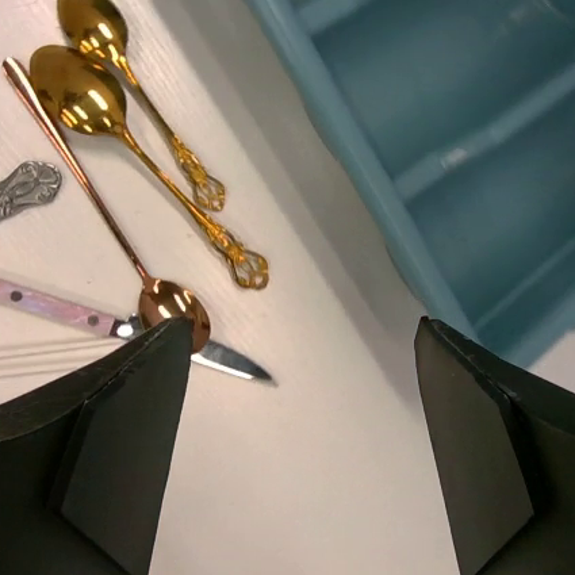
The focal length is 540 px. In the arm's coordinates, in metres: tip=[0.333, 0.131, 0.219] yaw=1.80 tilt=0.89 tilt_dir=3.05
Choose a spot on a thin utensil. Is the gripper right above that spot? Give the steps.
Thin utensil: at (164, 301)
Where the gripper would land: (185, 279)
Gap right in the picture ~ -0.015 m
Gap up in the picture ~ -0.013 m
Picture right, in the arm's axes = (cos(yaw), sin(yaw)) = (cos(1.80), sin(1.80)) = (-0.227, 0.974)
Picture up, in the arm's axes = (-sin(yaw), cos(yaw)) = (-0.974, -0.227)
Move = gap right * picture right + gap up * picture up = -0.015 * (-0.227, 0.974) + (-0.013) * (-0.974, -0.227) = (0.016, -0.012) m
Target = tip + move = (0.333, 0.131) + (0.016, -0.012) = (0.349, 0.119) m
Length of the move = sqrt(0.016**2 + (-0.012)**2) = 0.02000 m
Lined up (within 0.02 m)? 0.02000 >= 0.02, so no
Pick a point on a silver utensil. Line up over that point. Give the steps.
Silver utensil: at (31, 186)
Where the gripper would land: (185, 279)
Gap right in the picture ~ -0.092 m
Gap up in the picture ~ 0.058 m
Picture right, in the arm's axes = (cos(yaw), sin(yaw)) = (cos(1.80), sin(1.80)) = (-0.227, 0.974)
Picture up, in the arm's axes = (-sin(yaw), cos(yaw)) = (-0.974, -0.227)
Move = gap right * picture right + gap up * picture up = -0.092 * (-0.227, 0.974) + 0.058 * (-0.974, -0.227) = (-0.036, -0.103) m
Target = tip + move = (0.333, 0.131) + (-0.036, -0.103) = (0.297, 0.028) m
Length of the move = sqrt((-0.036)**2 + (-0.103)**2) = 0.109 m
Lined up before the move (within 0.02 m)? 0.109 >= 0.02, so no
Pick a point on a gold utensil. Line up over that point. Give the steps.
Gold utensil: at (89, 16)
Where the gripper would land: (185, 279)
Gap right in the picture ~ -0.058 m
Gap up in the picture ~ 0.160 m
Picture right, in the arm's axes = (cos(yaw), sin(yaw)) = (cos(1.80), sin(1.80)) = (-0.227, 0.974)
Picture up, in the arm's axes = (-sin(yaw), cos(yaw)) = (-0.974, -0.227)
Move = gap right * picture right + gap up * picture up = -0.058 * (-0.227, 0.974) + 0.160 * (-0.974, -0.227) = (-0.143, -0.093) m
Target = tip + move = (0.333, 0.131) + (-0.143, -0.093) = (0.190, 0.038) m
Length of the move = sqrt((-0.143)**2 + (-0.093)**2) = 0.171 m
Lined up before the move (within 0.02 m)? 0.171 >= 0.02, so no
